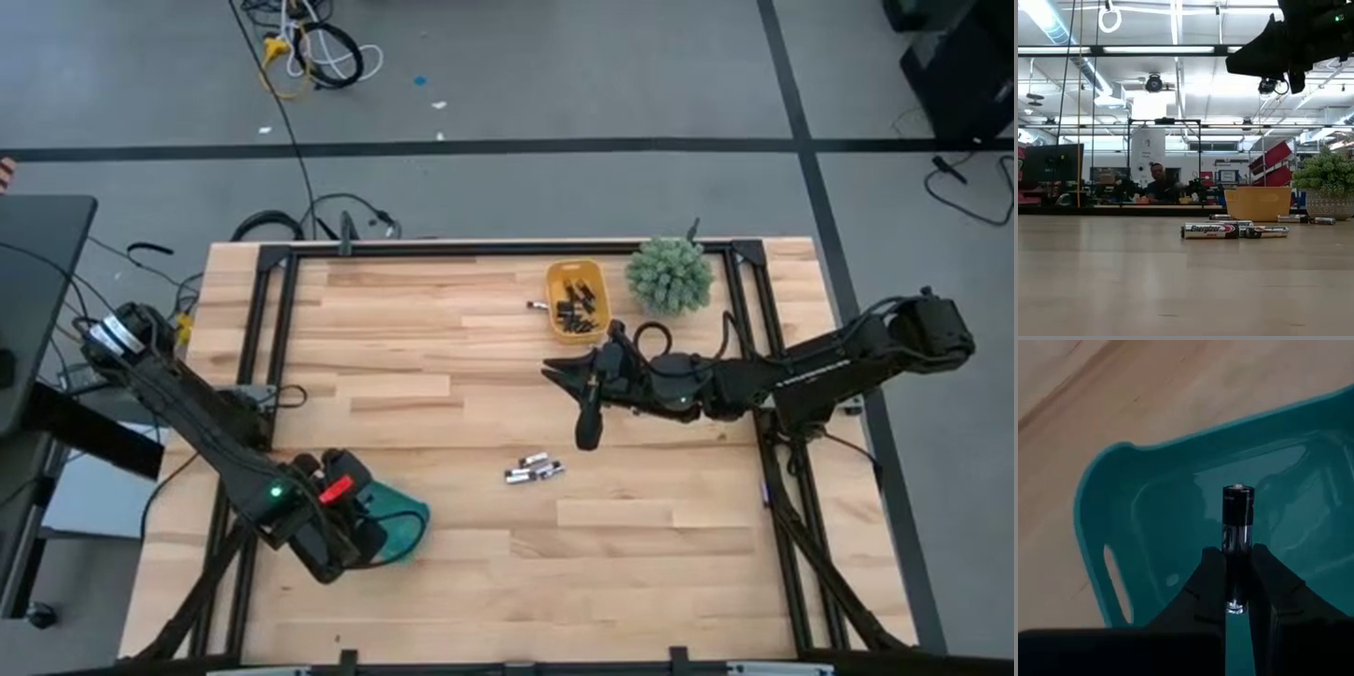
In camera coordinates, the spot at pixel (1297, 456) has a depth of 16.7 centimeters.
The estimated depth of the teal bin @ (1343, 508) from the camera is 16.9 centimeters.
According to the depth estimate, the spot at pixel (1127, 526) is 15.5 centimeters from the camera.
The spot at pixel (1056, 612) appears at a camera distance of 16.5 centimeters.
